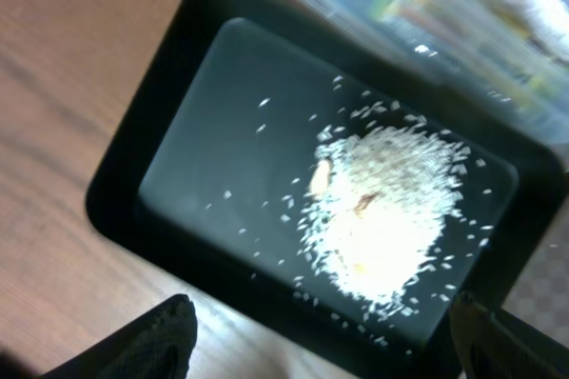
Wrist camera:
* **the black tray at 188,153 distance from lens:** 0.256 m
* **lateral gap to the black tray at 188,153:** left: 0.099 m
